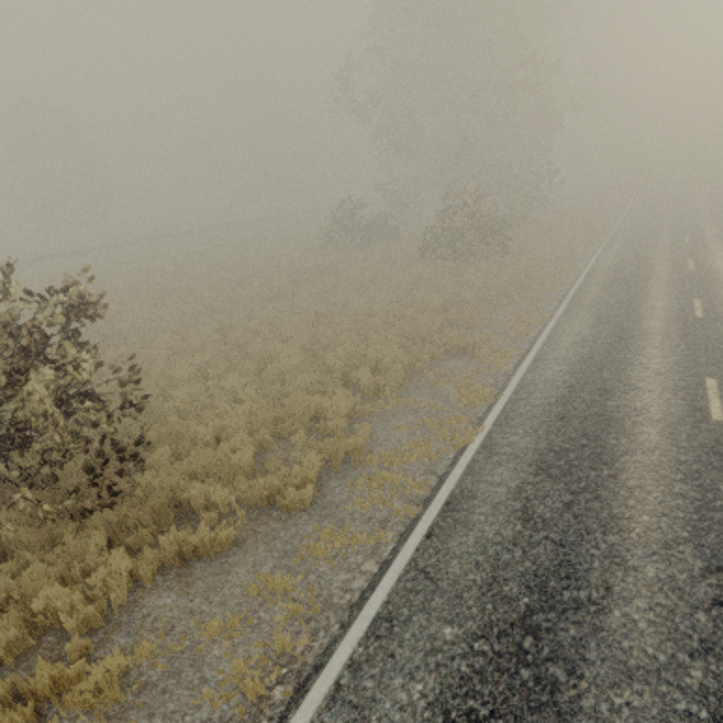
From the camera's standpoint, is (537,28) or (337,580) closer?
(337,580)

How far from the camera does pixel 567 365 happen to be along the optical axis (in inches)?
544

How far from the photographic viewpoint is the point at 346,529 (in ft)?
26.6

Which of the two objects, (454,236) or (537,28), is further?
(537,28)

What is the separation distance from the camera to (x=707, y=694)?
193 inches

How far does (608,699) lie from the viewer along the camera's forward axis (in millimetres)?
4893

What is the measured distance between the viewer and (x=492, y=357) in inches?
590

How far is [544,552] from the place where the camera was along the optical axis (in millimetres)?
7038

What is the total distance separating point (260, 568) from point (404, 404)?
577 centimetres

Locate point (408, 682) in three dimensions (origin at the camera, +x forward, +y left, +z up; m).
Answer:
(5.23, -0.44, -3.01)

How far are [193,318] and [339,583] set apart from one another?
16.8m

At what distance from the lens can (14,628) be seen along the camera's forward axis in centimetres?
607

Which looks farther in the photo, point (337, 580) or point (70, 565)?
point (70, 565)

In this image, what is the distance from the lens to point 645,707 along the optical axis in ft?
15.7

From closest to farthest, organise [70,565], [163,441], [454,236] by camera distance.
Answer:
[70,565] < [163,441] < [454,236]

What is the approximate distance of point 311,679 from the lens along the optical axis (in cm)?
544

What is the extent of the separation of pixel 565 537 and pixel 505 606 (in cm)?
157

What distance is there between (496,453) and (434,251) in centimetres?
2184

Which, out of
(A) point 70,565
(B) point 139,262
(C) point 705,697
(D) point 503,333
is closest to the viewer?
(C) point 705,697

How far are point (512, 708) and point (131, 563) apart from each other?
16.2 ft

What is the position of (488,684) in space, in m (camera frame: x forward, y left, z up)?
(5.13, -1.16, -2.95)

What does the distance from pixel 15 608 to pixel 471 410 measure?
28.3 ft
